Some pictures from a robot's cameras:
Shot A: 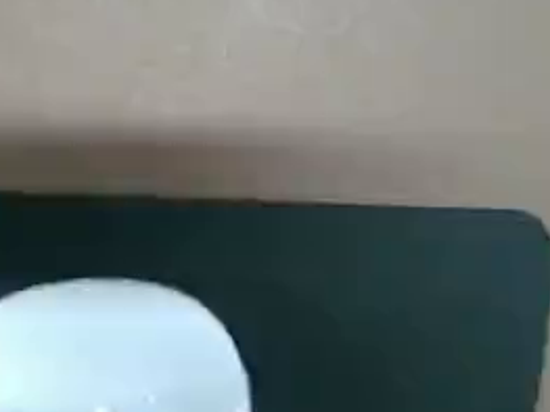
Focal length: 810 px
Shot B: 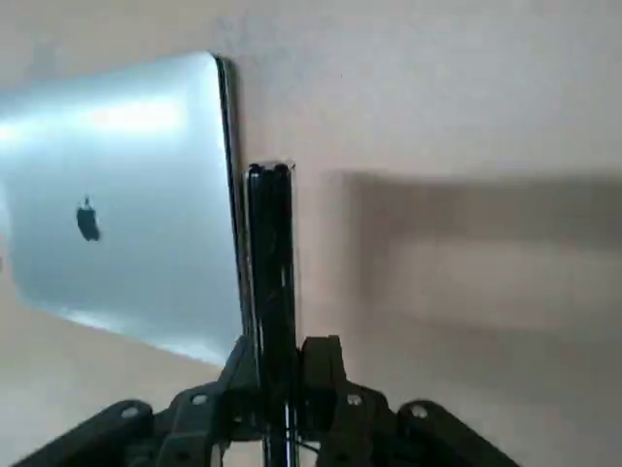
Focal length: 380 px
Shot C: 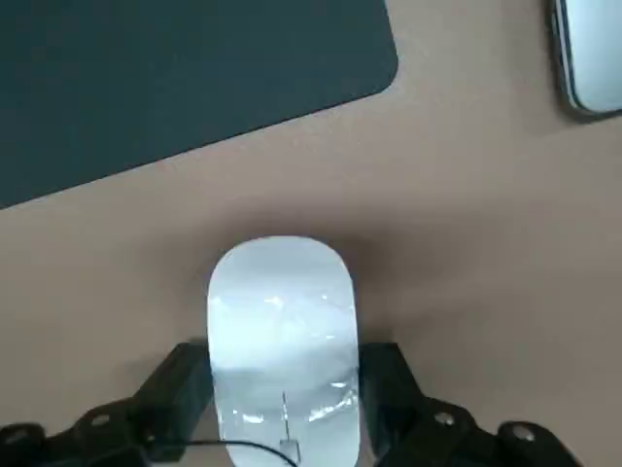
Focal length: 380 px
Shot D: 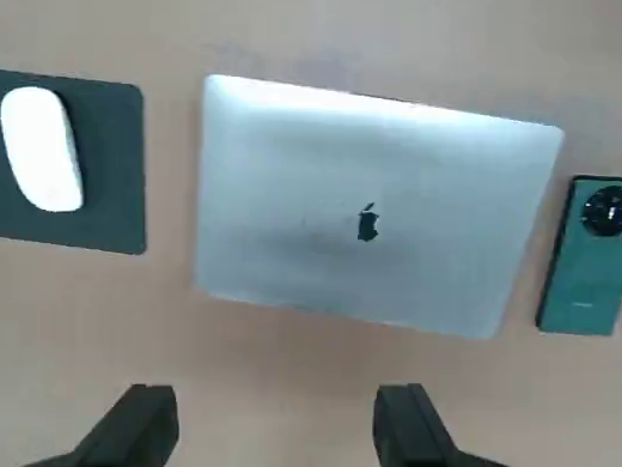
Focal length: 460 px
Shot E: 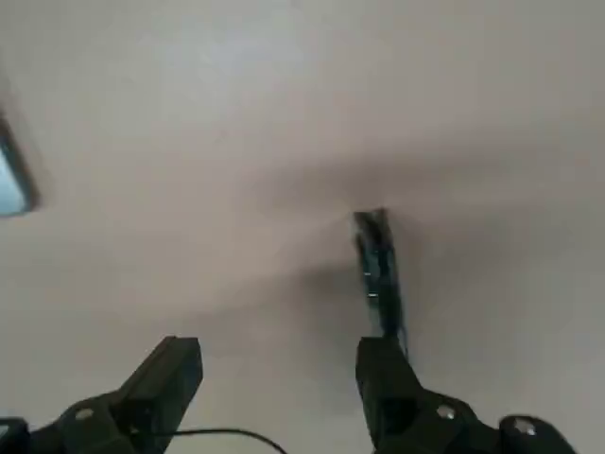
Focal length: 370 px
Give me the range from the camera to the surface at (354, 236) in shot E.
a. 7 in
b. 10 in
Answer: b
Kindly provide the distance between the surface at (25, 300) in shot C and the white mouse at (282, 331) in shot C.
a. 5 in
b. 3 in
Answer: a
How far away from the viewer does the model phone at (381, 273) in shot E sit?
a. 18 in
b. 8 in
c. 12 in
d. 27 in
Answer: b
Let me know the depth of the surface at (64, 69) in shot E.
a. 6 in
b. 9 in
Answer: b
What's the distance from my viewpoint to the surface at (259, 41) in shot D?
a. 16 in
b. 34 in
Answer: a
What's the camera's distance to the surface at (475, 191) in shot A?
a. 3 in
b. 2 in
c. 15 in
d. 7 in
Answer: d
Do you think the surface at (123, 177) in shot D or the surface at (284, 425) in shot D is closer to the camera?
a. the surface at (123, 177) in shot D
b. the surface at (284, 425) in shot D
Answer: a
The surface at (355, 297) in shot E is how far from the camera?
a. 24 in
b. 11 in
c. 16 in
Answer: b
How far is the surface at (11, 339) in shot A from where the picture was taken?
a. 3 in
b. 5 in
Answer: b
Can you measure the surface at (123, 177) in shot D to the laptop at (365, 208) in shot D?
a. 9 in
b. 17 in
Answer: a
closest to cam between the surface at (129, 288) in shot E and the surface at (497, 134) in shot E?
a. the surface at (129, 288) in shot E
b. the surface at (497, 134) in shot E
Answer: b
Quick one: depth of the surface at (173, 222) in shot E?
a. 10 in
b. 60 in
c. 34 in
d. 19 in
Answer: a
